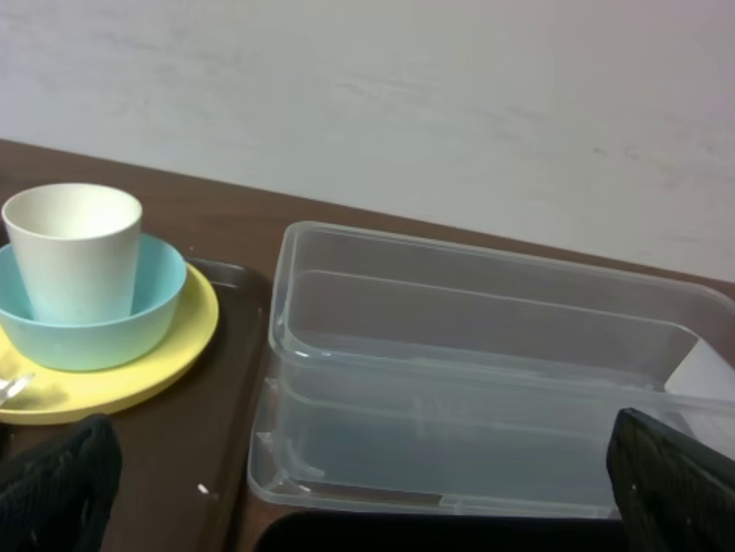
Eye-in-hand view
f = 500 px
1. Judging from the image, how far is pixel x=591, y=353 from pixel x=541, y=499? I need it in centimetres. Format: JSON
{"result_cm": 15.0}
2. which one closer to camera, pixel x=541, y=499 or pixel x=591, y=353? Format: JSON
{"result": "pixel x=541, y=499"}
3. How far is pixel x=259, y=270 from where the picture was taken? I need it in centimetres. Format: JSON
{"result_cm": 44.8}
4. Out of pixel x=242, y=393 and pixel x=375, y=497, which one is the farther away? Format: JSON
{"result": "pixel x=242, y=393"}
